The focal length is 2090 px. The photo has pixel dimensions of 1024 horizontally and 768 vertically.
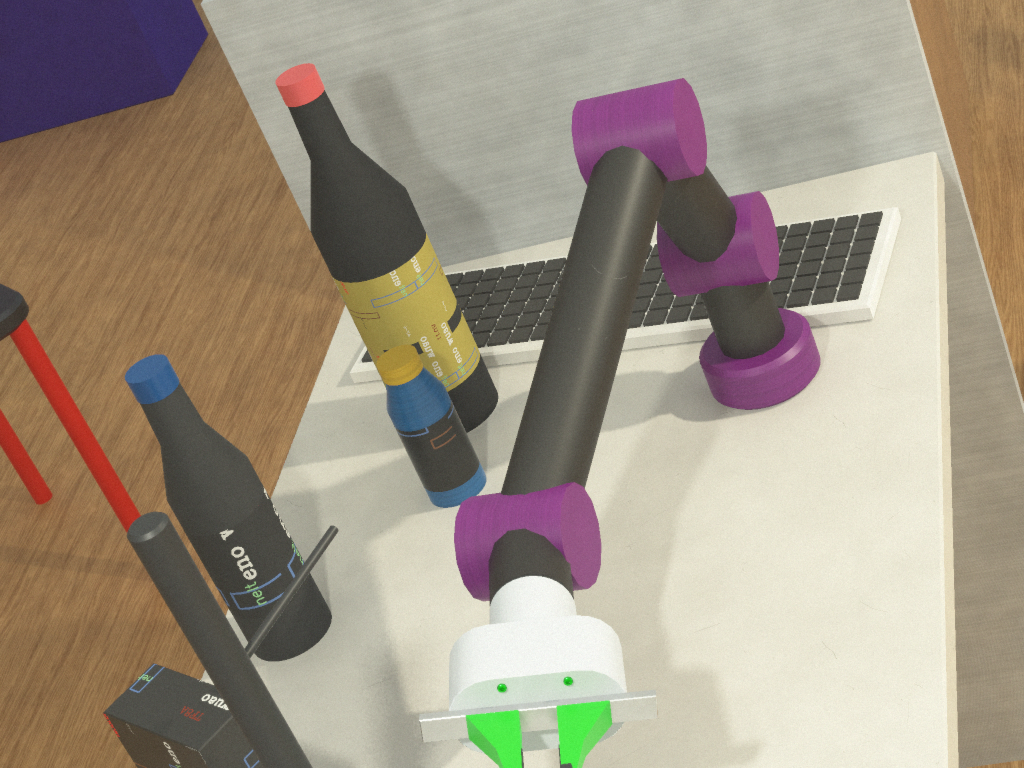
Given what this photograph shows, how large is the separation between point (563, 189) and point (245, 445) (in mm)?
1419

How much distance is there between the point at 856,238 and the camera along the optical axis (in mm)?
1564

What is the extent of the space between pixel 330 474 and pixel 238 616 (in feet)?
0.68

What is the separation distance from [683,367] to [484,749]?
53.7cm

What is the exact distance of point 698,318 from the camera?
1.56 m

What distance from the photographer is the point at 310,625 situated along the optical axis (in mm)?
1419

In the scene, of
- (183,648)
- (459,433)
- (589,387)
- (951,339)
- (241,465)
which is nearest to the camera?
(589,387)

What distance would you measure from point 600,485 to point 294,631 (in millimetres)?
234

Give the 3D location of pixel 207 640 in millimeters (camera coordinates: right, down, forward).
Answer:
(-144, 121, 984)

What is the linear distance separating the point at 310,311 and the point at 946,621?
7.185ft

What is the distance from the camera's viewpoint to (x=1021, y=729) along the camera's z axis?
2015 mm

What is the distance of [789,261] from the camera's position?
1.57 meters

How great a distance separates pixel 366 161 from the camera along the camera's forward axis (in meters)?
1.48

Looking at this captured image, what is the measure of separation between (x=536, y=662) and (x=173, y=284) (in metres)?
2.60

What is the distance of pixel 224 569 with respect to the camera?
1.38 m

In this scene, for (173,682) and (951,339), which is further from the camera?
(951,339)

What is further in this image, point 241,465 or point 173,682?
point 241,465

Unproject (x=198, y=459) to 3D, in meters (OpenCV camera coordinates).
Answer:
(-0.202, 0.049, 1.345)

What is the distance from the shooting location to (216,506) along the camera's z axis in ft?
4.44

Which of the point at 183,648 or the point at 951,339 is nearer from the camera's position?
the point at 951,339

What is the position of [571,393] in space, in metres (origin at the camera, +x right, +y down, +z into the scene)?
(0.035, 0.006, 1.227)

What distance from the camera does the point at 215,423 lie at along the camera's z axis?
10.319ft

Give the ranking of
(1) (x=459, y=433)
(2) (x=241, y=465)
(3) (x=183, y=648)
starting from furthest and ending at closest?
(3) (x=183, y=648), (1) (x=459, y=433), (2) (x=241, y=465)
